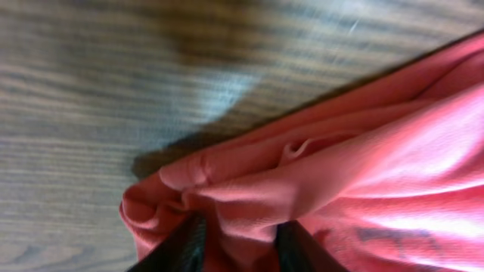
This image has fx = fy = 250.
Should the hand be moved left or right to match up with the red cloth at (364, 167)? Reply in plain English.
Going by the photo, right.

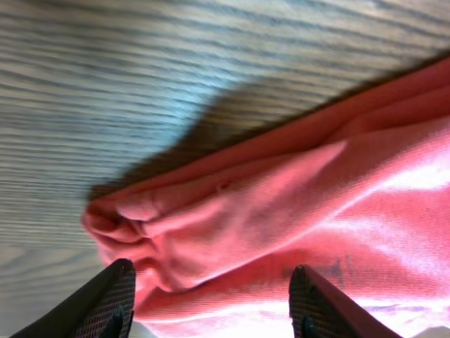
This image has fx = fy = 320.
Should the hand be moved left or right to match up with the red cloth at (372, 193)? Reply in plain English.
Going by the photo, right.

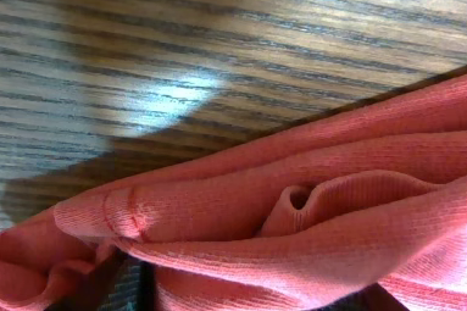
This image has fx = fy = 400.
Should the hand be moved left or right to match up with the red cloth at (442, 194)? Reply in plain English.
Going by the photo, right.

